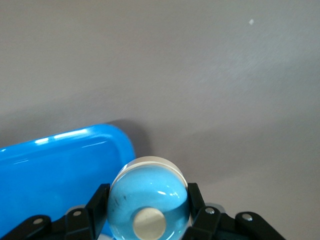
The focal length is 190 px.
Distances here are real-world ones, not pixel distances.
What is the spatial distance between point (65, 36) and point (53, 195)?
20.8 centimetres

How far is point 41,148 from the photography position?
21.8cm

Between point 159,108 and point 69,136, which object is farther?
point 159,108

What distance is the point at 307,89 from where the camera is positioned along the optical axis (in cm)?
23.3

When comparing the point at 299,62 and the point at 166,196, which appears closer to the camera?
the point at 166,196

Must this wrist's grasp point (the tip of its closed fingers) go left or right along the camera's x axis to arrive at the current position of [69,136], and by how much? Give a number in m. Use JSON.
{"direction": "left", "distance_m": 0.092}

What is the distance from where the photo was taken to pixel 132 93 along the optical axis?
0.798 ft

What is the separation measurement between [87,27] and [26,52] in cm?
8.6

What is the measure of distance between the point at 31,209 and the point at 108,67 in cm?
21.5

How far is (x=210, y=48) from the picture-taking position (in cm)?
23.5

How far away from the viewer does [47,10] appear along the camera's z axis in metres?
0.242

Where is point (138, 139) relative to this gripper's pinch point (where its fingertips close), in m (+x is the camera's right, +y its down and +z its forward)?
(-0.018, -0.036, 0.084)

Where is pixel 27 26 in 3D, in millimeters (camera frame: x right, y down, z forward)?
(-171, -120, 244)

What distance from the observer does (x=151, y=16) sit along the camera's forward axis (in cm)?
23.6

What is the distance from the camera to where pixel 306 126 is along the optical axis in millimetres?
236

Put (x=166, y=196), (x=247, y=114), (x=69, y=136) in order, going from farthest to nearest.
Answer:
(x=247, y=114) > (x=69, y=136) > (x=166, y=196)

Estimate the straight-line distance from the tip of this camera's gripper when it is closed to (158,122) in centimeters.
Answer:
10.0

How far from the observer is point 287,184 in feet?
0.796

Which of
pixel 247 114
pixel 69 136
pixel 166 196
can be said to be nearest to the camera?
pixel 166 196

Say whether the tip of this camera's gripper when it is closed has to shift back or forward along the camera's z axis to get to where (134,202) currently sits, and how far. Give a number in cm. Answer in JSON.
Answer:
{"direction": "back", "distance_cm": 4.5}

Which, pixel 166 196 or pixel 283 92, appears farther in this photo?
pixel 283 92

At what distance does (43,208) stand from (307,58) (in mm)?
386

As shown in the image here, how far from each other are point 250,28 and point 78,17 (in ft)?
0.696

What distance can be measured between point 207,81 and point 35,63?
221 mm

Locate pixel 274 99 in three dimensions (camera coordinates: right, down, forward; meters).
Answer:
(0.139, -0.026, 0.236)

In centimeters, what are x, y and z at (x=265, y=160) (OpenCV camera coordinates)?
(13.2, 5.0, 24.2)

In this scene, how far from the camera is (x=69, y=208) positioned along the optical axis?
10.01 inches
